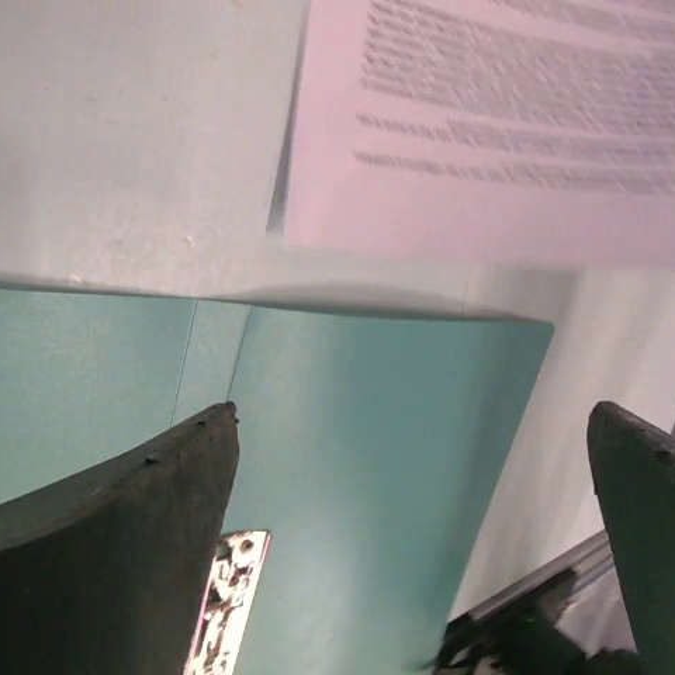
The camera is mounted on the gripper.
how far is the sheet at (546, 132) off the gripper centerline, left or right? 6.3 cm to the right
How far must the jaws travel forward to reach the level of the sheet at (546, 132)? 17.7 cm
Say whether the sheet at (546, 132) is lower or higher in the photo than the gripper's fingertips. higher
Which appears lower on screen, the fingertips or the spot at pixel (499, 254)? the fingertips
